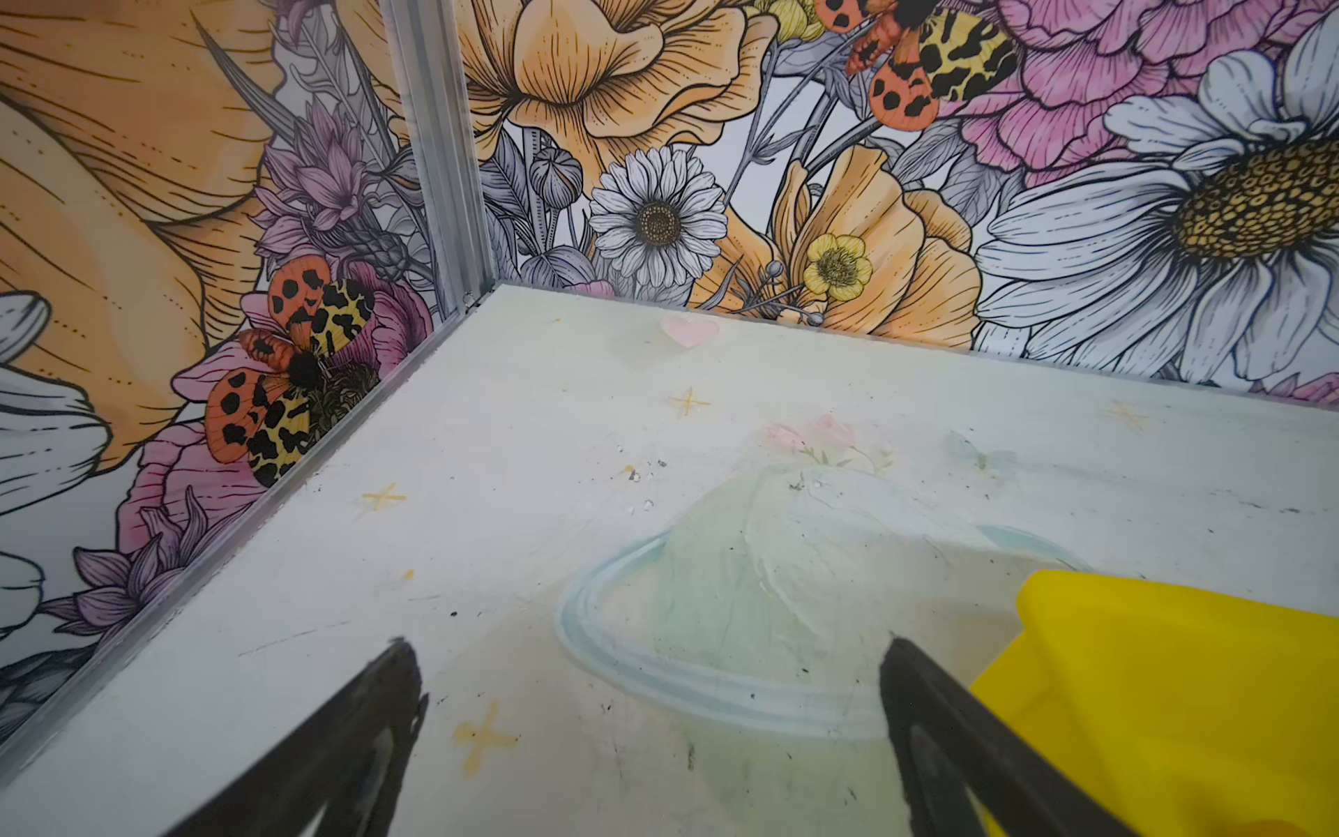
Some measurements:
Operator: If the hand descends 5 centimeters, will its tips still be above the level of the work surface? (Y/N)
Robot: Y.
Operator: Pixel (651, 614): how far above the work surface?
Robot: 0.0 centimeters.
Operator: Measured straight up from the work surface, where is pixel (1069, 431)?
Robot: 0.0 centimeters.
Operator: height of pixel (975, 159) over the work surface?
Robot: 13.3 centimeters.
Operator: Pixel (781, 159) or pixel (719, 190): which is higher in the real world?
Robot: Pixel (781, 159).
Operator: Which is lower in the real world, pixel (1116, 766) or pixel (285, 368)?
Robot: Pixel (285, 368).
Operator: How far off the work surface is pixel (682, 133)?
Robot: 12.9 centimeters.
